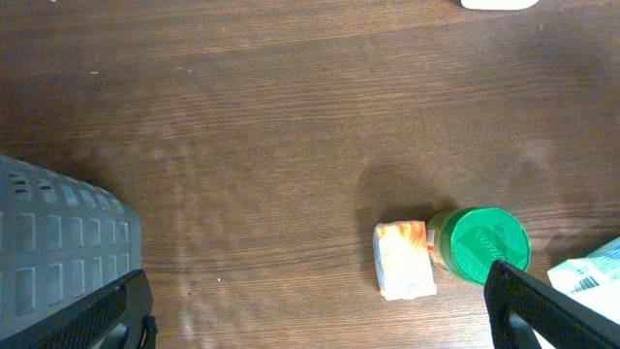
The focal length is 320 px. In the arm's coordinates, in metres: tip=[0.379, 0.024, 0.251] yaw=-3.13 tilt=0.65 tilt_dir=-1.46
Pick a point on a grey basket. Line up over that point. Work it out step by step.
Grey basket: pixel (70, 229)
Spot straight below the gripper: (327, 250)
Gap right in the image: about -0.195 m
Gap up in the image: about 0.018 m
Image right, in the arm's axes = (cos(yaw), sin(yaw)) = (cos(-3.13), sin(-3.13)) = (-1.000, -0.012)
Image up, in the arm's axes = (-sin(yaw), cos(yaw)) = (0.012, -1.000)
Move = gap right * image right + gap up * image up = -0.195 * (-1.000, -0.012) + 0.018 * (0.012, -1.000) = (0.195, -0.016) m
Target = tip + move = (0.379, 0.024) + (0.195, -0.016) = (0.574, 0.008) m
Distance to move = sqrt(0.195^2 + (-0.016)^2) = 0.196 m
Lined up to begin with (within 0.02 m)? 0.196 >= 0.02, so no
